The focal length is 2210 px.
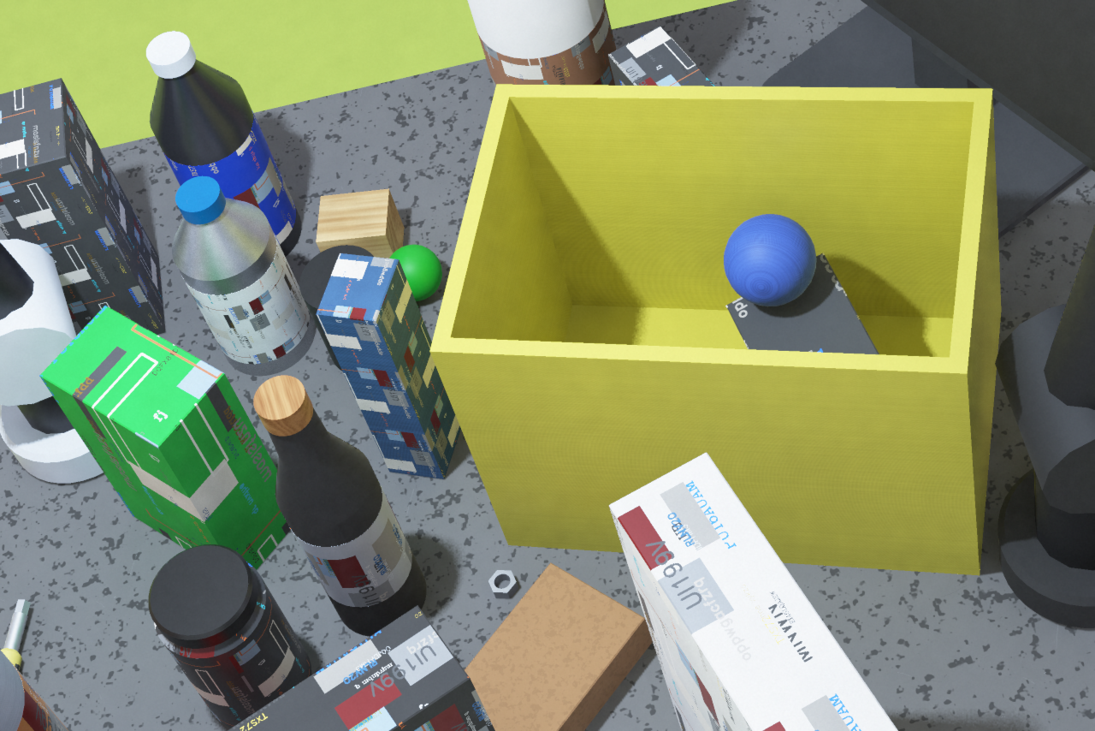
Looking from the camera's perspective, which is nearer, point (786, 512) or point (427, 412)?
point (786, 512)

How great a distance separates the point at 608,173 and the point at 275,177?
28.5 centimetres

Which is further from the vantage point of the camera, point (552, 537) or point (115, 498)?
point (115, 498)

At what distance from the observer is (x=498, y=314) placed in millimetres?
1347

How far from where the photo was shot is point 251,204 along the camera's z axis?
1485 mm

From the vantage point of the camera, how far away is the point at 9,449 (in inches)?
61.03

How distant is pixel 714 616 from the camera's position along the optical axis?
3.414 ft

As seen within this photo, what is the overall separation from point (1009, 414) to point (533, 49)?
15.29 inches

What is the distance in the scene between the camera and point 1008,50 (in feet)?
4.631

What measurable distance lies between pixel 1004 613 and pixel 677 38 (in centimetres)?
53.7

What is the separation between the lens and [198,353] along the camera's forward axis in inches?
61.69

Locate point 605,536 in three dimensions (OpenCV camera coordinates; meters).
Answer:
(0.036, 0.108, 1.395)

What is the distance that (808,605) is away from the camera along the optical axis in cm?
103.4

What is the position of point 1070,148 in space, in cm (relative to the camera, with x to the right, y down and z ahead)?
(33.7, -14.0, 142.4)

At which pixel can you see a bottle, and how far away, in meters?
(216, 134), 1.488 meters

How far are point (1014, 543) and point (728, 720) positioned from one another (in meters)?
0.323

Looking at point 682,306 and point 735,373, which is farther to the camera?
point 682,306

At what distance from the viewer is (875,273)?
1.433 meters
